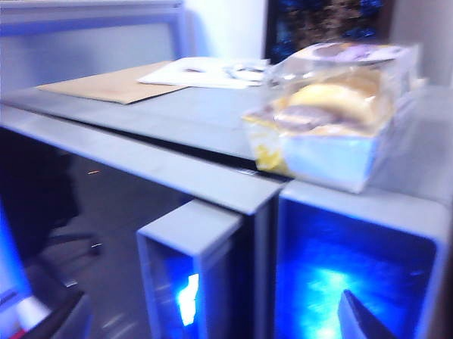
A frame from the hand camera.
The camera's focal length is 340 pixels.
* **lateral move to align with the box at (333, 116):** 0.050 metres right
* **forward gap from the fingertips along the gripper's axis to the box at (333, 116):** 0.095 metres
